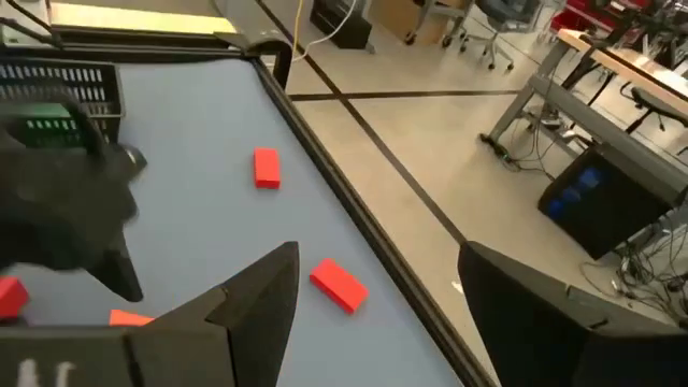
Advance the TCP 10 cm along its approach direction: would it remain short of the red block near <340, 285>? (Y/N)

Y.

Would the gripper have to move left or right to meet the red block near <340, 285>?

Left.

